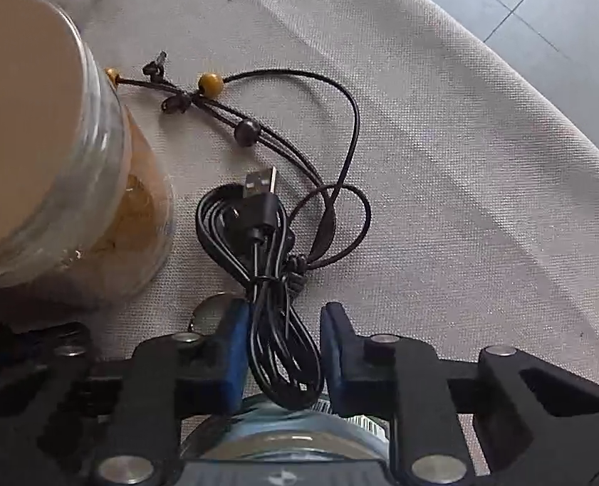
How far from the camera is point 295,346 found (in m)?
0.135

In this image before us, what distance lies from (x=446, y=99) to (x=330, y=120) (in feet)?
0.169

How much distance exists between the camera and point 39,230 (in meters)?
0.105

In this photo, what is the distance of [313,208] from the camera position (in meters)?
0.203

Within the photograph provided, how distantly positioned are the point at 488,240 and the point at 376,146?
59 millimetres

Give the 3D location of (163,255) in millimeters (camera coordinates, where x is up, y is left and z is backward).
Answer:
(-5, 50, -191)

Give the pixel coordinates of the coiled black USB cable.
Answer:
[269,249]

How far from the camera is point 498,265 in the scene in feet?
0.660

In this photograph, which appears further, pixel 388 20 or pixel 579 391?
pixel 388 20

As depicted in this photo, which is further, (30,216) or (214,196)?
(214,196)

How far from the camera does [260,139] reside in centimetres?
20.6

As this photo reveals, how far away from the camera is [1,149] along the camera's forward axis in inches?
3.98

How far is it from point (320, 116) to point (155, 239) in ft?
0.275

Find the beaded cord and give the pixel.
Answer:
(233, 114)

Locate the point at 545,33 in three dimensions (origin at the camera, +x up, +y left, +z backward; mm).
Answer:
(367, -449, -831)

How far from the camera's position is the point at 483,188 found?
0.680 ft

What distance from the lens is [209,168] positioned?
0.207 metres

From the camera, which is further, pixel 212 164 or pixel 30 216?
pixel 212 164

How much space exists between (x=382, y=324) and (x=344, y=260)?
2.8 cm
